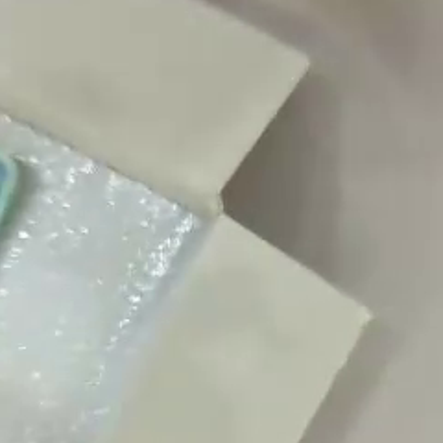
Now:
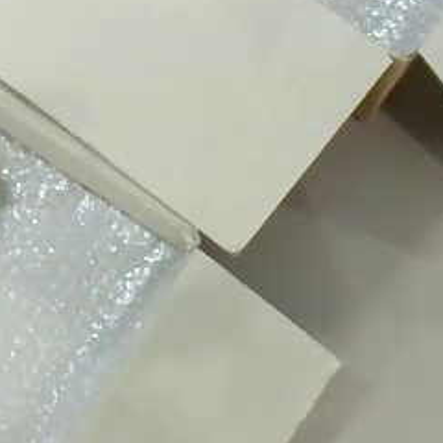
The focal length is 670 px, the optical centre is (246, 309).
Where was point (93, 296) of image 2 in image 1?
[129, 270]
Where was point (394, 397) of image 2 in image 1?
[425, 343]
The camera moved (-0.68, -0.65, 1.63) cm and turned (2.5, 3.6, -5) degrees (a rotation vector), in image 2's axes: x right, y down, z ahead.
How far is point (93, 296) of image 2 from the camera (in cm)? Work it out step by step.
Match in image 1: (129, 270)
Lens distortion: small
Corrected for the turn = (129, 270) rotated by (-2.5, -3.6, 5) degrees = (88, 287)
Parallax in y = 287 - 296 = -9 px, too small to triangulate
Estimated depth ≈ 41.1 cm
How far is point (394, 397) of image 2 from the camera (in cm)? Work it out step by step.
Match in image 1: (425, 343)
Lens distortion: too large to triangulate
Estimated depth ≈ 41.4 cm
